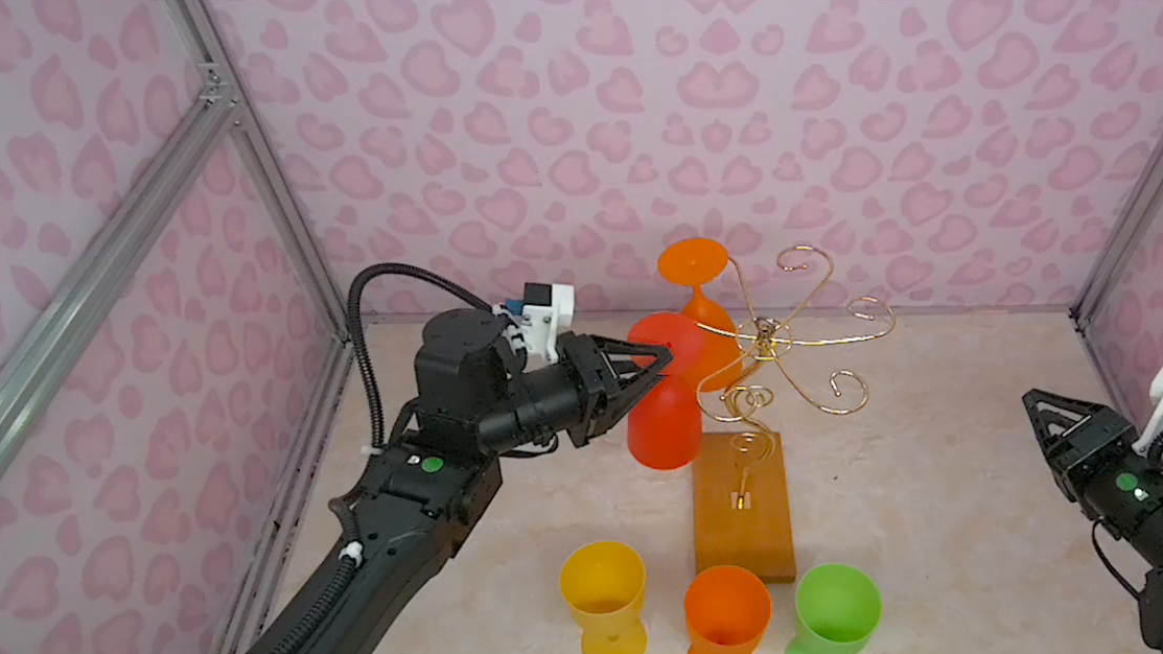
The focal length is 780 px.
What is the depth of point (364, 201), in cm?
109.8
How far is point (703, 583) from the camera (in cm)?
77.3
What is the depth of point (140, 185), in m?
0.808
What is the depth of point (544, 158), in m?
1.056
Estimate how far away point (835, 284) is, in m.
1.236
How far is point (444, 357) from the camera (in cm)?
55.6
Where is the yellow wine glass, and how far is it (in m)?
(604, 582), 0.833 m
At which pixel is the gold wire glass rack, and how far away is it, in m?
(769, 337), 0.765 m
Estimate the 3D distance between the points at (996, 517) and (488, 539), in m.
0.648
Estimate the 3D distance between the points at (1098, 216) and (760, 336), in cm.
67.8
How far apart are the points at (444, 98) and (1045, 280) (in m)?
0.926
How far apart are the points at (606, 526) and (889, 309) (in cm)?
58.3
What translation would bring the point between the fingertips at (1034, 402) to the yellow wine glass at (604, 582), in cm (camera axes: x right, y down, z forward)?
-41.2, 19.4, 10.1
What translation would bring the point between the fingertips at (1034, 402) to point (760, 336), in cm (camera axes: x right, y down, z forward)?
-25.4, -6.3, 3.3
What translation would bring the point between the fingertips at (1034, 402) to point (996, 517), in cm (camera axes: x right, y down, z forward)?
7.6, 15.5, 27.1
